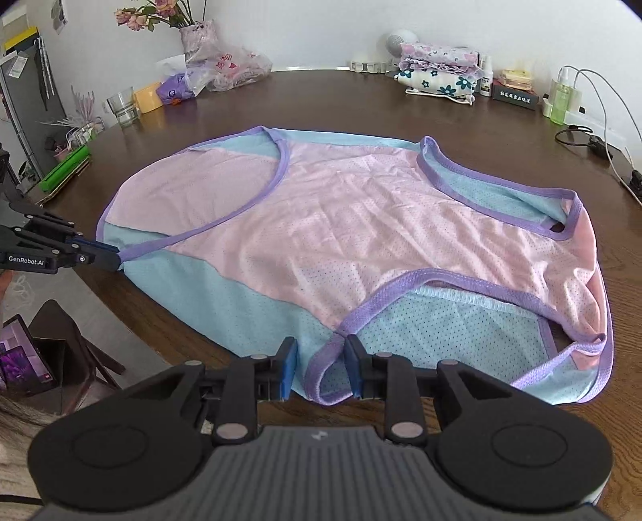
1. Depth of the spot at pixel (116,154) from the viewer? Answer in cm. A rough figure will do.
About 49 cm
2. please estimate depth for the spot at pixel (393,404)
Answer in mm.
About 66 mm
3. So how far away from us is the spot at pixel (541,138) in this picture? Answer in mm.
About 350 mm
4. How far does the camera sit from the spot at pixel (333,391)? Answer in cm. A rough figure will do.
About 15 cm
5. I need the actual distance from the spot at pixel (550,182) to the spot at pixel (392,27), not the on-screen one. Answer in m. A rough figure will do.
About 0.59 m
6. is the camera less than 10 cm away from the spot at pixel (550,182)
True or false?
False
